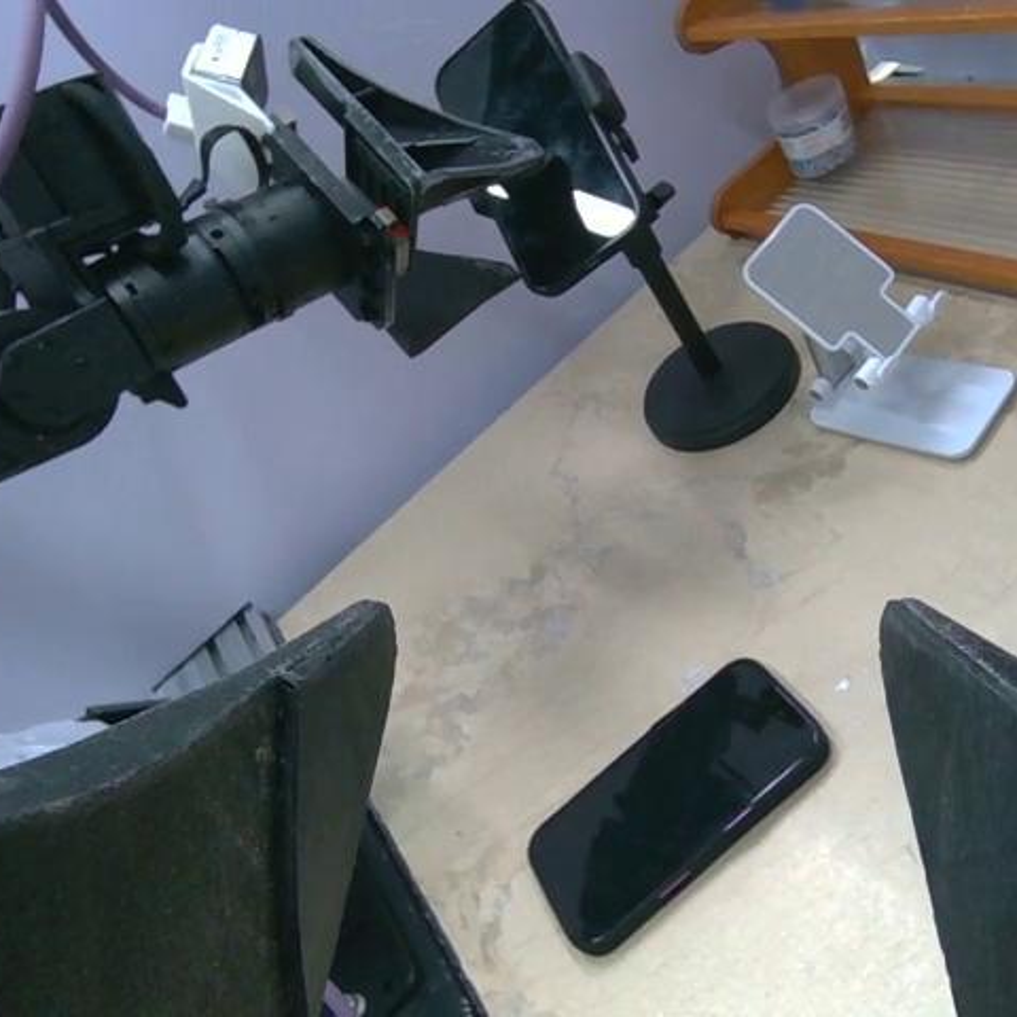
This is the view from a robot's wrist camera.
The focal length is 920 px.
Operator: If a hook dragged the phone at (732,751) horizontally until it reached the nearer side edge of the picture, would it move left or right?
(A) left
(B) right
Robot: B
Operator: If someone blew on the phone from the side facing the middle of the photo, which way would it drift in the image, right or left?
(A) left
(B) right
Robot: B
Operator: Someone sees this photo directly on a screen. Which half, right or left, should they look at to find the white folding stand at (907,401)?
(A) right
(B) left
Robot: A
